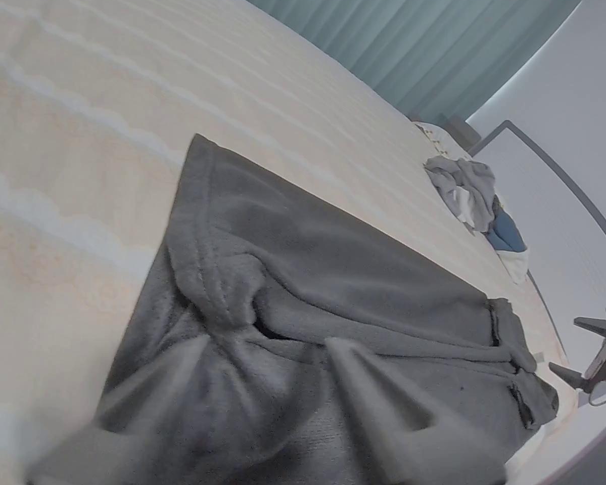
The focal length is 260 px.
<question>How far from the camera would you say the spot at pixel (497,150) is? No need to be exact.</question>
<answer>141 cm</answer>
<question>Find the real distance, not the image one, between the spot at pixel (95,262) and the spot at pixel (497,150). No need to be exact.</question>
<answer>195 cm</answer>
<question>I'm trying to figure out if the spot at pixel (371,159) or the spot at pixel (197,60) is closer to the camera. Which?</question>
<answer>the spot at pixel (197,60)</answer>
